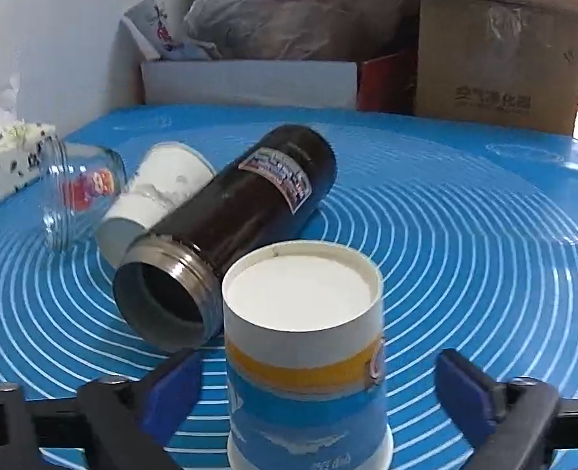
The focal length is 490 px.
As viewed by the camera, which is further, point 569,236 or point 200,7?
point 200,7

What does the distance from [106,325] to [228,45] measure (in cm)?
54.6

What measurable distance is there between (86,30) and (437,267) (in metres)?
0.600

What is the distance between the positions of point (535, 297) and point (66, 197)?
1.014 ft

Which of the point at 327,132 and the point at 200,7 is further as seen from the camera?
the point at 200,7

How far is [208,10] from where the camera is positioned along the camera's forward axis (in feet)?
2.363

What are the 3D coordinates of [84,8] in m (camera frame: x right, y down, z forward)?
(-0.302, -0.325, 0.610)

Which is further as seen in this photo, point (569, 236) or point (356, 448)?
point (569, 236)

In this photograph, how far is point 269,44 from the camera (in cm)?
67.1

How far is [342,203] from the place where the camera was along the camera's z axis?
1.293 ft

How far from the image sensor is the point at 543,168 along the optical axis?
0.458 meters

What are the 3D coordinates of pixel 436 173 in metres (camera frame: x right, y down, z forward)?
(0.138, -0.058, 0.444)

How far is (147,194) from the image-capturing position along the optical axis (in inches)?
11.63

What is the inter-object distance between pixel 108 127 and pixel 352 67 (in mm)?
341

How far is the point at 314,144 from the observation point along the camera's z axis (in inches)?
13.86

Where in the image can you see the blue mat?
(525, 256)

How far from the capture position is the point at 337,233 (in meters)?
0.352

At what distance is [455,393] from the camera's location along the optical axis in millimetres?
110
